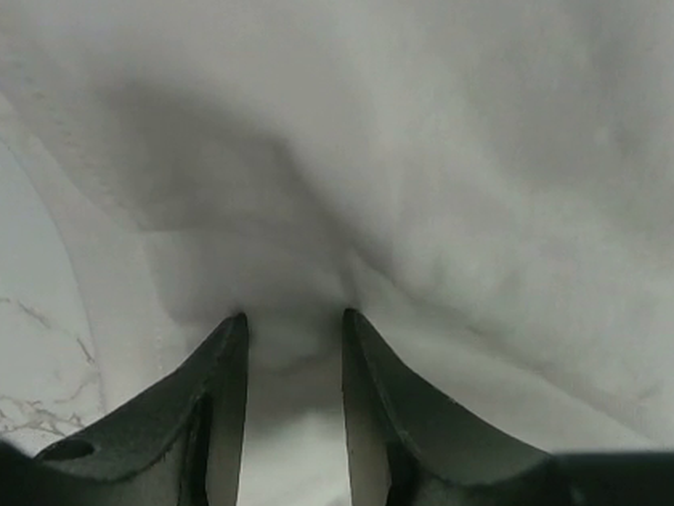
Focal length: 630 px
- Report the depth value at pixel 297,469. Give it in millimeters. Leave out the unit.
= 170
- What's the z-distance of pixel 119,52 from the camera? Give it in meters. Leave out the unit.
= 0.126
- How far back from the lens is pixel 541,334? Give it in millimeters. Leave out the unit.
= 151
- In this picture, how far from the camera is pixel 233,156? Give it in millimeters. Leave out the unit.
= 135
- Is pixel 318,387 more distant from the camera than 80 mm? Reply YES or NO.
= YES
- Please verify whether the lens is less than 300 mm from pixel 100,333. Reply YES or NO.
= YES
